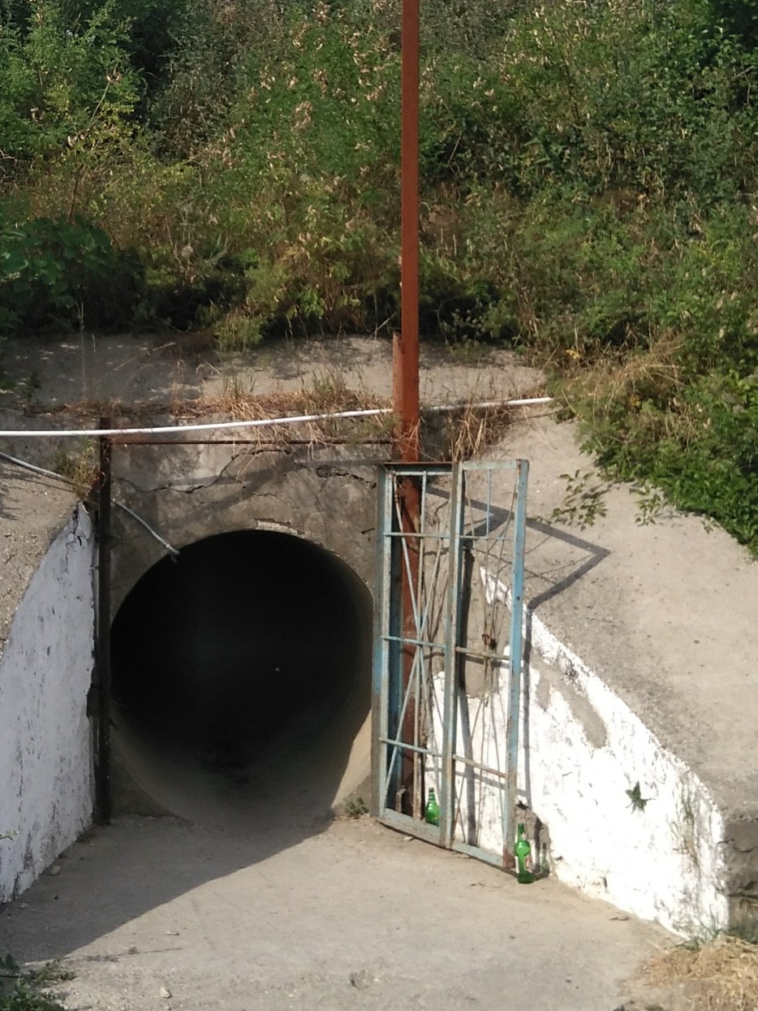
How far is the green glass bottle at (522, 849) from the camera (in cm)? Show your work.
Endpoints: (520, 822), (525, 884)
True size ≈ 33.1 cm
Size in the image = √((525 − 520)² + (884 − 822)²) = 62 px
Focal length ≈ 1490 px
Depth = focal length × true size ÷ size in the image = 1490 × 33.1 ÷ 62 = 795.5 cm
